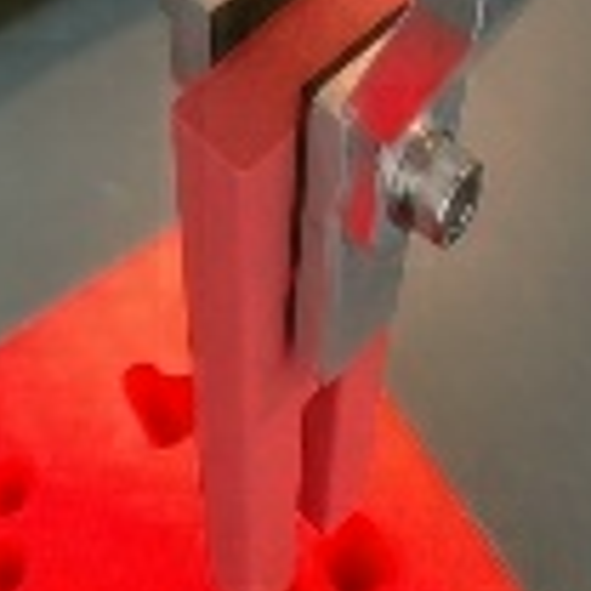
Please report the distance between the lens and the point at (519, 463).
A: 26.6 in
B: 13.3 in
B
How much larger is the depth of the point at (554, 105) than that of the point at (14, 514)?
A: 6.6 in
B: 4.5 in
A
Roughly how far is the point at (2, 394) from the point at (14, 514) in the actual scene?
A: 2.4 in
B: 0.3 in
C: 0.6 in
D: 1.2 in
D
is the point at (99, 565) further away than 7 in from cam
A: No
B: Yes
B
